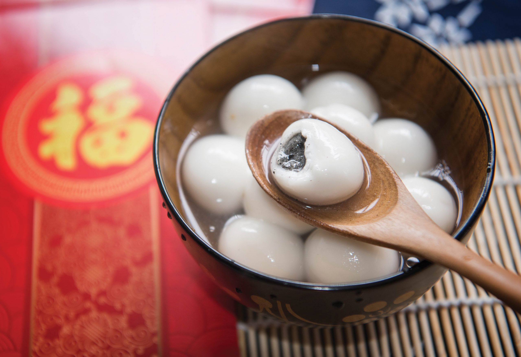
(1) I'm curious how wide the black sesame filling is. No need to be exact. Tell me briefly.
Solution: roughly 1 centimetre
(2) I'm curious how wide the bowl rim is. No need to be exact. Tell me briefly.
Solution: roughly 11 centimetres
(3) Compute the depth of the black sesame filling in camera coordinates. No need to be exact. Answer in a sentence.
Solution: The black sesame filling sits about 20 centimetres away.
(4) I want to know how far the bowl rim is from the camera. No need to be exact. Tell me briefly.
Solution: Roughly 17 centimetres.
